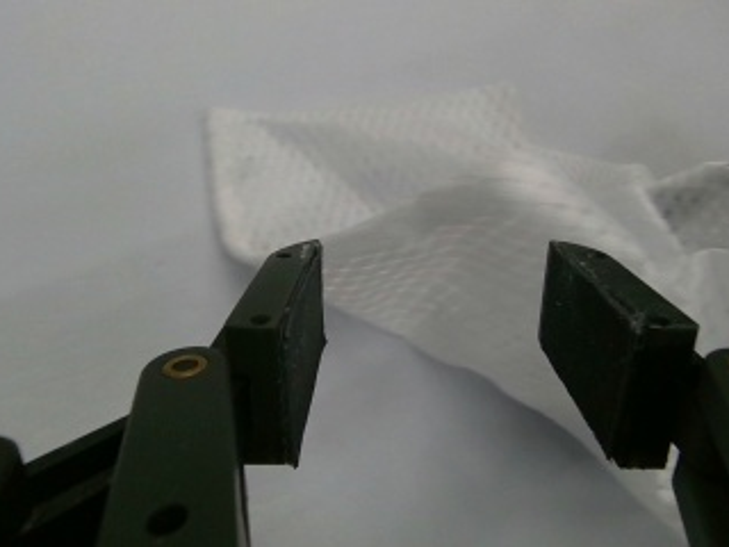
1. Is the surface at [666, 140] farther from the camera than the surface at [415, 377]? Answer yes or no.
Yes
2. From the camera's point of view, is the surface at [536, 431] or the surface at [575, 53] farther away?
surface at [575, 53]
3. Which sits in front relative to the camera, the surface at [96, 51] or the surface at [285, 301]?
surface at [285, 301]
